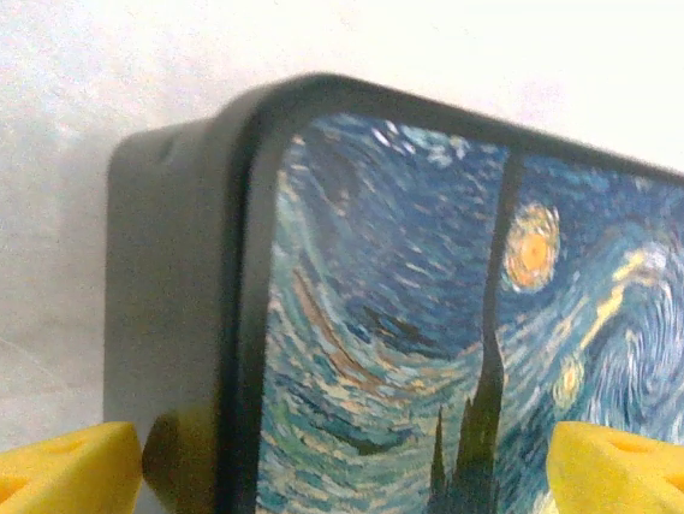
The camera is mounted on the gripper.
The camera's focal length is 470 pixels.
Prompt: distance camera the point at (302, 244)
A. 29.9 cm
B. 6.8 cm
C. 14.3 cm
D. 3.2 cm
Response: B. 6.8 cm

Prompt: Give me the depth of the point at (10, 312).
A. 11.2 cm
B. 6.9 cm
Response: A. 11.2 cm

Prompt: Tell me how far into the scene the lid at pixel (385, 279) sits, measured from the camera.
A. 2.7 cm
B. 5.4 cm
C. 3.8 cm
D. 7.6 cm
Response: D. 7.6 cm

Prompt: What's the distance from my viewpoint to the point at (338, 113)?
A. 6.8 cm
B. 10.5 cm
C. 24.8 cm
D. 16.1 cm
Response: A. 6.8 cm

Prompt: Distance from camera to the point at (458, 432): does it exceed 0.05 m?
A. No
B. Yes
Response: B. Yes

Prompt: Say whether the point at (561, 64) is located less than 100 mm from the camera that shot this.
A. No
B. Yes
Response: A. No

